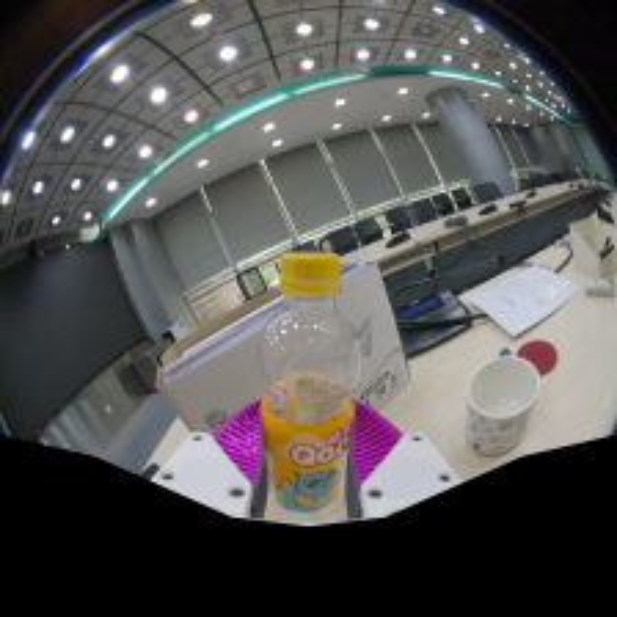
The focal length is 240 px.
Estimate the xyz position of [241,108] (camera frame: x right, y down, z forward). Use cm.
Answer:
(-92.3, -270.4, 230.1)

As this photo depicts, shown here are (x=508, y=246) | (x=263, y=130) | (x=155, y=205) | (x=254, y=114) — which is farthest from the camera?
(x=155, y=205)

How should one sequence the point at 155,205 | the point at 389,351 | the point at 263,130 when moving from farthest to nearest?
1. the point at 155,205
2. the point at 263,130
3. the point at 389,351

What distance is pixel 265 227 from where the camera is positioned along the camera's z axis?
4.749 meters

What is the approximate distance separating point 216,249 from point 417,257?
4.265m

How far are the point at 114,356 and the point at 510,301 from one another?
4170mm

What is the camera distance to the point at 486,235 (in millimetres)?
1450

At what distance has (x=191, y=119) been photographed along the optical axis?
191.2 cm

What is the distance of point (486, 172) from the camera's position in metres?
2.838

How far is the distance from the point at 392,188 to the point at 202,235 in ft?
14.347

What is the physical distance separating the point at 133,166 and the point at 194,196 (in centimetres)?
234.8

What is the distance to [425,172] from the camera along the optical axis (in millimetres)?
4817

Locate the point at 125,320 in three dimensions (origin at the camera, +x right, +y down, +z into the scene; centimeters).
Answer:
(-309.8, 22.3, 317.0)

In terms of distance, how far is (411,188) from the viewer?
192.82 inches

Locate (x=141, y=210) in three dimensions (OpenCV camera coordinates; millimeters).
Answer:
(-3233, -1876, 3519)

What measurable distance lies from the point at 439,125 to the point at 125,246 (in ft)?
27.117

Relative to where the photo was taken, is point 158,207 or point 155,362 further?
point 158,207

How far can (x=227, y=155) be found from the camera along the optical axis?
11.271 ft

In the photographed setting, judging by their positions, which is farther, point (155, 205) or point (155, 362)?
point (155, 205)

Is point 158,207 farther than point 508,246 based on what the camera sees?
Yes

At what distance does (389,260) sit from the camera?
152.7 centimetres

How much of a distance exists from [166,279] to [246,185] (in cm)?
253.3

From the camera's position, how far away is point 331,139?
4.432 meters
